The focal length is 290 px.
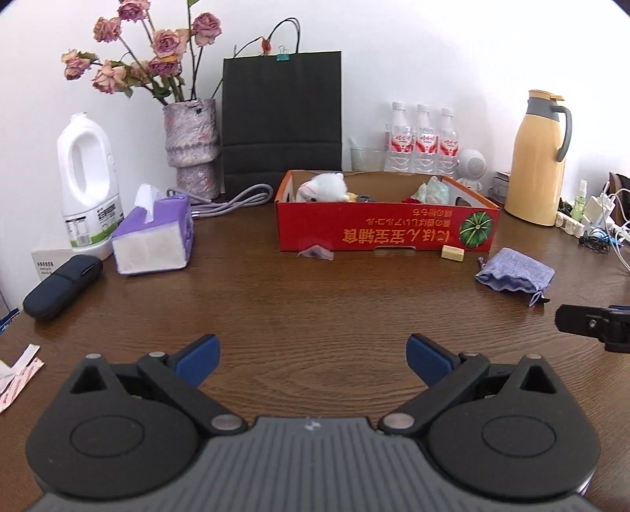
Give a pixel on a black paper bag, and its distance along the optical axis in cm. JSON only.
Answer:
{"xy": [282, 117], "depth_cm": 54.2}

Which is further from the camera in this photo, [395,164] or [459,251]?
[395,164]

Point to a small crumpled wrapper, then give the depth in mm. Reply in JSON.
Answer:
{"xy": [315, 252], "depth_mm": 383}

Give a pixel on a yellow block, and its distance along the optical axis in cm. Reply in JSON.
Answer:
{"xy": [452, 252], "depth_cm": 37.1}

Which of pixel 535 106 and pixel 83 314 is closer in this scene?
pixel 83 314

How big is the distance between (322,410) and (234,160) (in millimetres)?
536

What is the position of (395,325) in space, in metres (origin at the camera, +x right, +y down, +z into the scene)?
(0.076, 0.058, 0.262)

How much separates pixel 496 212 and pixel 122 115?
2.898ft

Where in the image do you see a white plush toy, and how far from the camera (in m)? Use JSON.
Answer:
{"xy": [324, 187], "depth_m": 0.358}

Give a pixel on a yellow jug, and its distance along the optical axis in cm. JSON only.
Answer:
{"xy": [537, 157], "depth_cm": 46.9}

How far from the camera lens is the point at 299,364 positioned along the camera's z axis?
223 millimetres

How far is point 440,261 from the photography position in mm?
370

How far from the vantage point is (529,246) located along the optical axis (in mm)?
417

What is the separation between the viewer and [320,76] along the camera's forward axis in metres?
0.500

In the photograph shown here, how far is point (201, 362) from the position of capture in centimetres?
11.0

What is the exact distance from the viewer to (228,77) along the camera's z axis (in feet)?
1.642

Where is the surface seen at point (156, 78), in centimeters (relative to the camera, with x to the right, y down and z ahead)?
(-35.0, -41.3, 49.1)

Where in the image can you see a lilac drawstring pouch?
(514,273)

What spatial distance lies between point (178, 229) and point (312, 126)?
35.7 cm

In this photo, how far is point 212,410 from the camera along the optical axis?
0.062m

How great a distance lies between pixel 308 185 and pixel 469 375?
0.317 metres

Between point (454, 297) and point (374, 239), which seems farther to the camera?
point (374, 239)

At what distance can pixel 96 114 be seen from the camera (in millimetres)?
585
